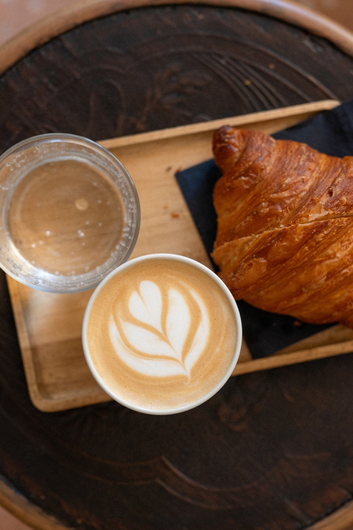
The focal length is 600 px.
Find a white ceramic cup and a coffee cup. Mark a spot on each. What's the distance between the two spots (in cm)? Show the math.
White ceramic cup: pixel (98, 331), depth ≈ 31.9 cm
Coffee cup: pixel (161, 333), depth ≈ 31.8 cm
Gap across the image ≈ 3.4 cm
Depth gap = 31.9 - 31.8 = 0.1 cm
Distance = √(gap across the image² + depth gap²) = √(3.4² + 0.1²) = 3.4 cm
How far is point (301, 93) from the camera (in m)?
0.385
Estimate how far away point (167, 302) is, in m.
0.321
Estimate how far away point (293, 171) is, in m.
0.341
